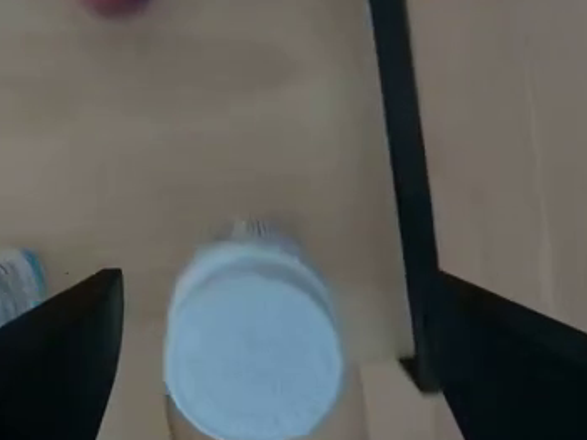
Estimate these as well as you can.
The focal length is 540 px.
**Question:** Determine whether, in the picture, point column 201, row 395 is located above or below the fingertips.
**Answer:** Below.

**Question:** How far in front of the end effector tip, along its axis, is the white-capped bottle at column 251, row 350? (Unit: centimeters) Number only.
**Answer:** 1.6

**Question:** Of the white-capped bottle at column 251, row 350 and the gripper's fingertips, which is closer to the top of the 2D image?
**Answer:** The gripper's fingertips.

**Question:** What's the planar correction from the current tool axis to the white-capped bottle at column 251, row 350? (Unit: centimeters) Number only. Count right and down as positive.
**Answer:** (-0.5, 2.4)

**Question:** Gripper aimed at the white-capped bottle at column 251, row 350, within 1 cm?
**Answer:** No.

